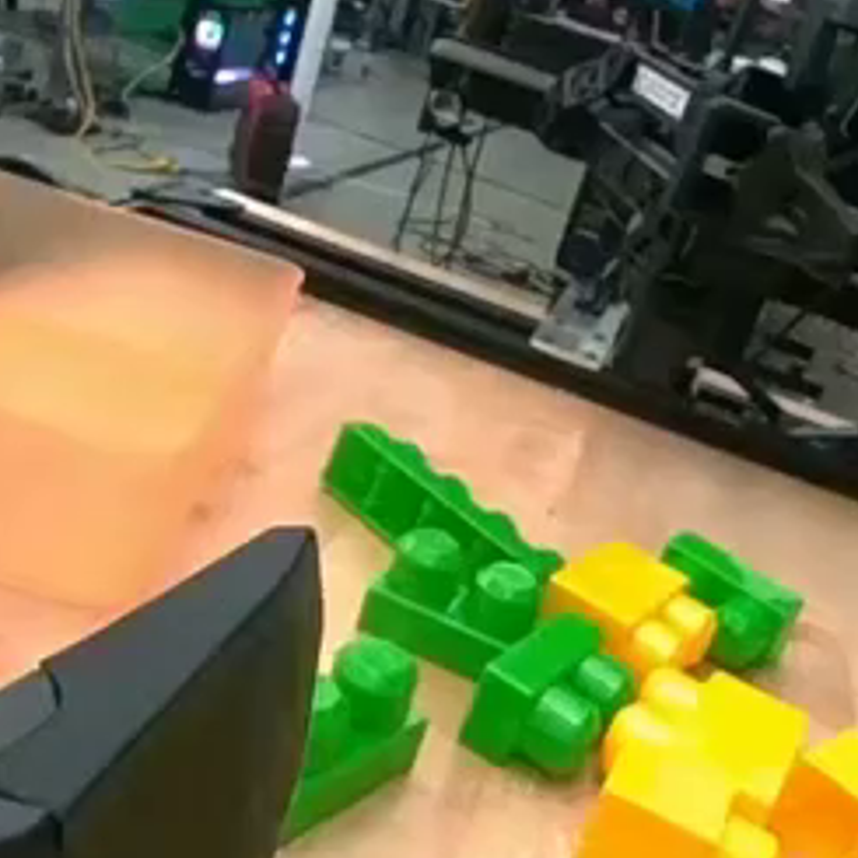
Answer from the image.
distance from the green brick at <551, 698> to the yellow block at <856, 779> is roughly 10.8 cm
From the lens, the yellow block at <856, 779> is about 38.4 cm away.
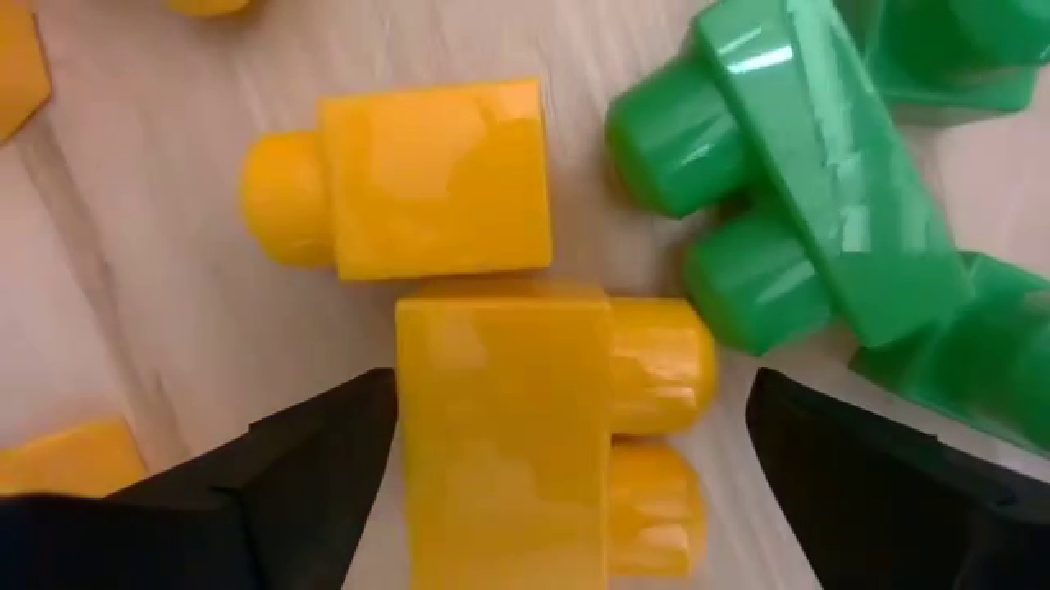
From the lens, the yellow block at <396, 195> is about 9.4 cm away.
